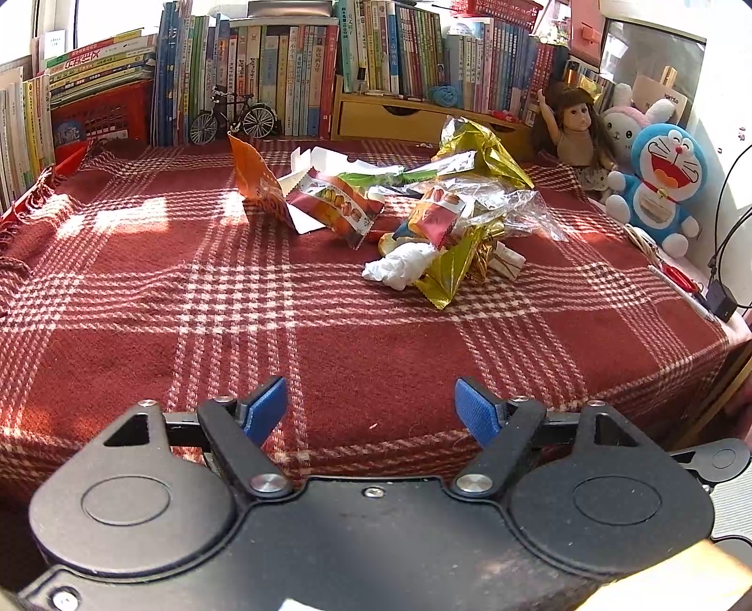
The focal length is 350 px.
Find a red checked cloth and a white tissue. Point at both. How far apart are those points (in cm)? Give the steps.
Red checked cloth: at (142, 285), depth: about 24.5 cm
White tissue: at (405, 263), depth: about 26.8 cm
Gap across the image: about 21.7 cm
Depth gap = 26.8 - 24.5 = 2.3 cm
Straight-line distance = sqrt(gap across the image^2 + depth gap^2) = sqrt(21.7^2 + 2.3^2) = 21.8 cm
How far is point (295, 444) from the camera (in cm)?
17.6
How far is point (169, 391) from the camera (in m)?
0.18
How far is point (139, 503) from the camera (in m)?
0.05
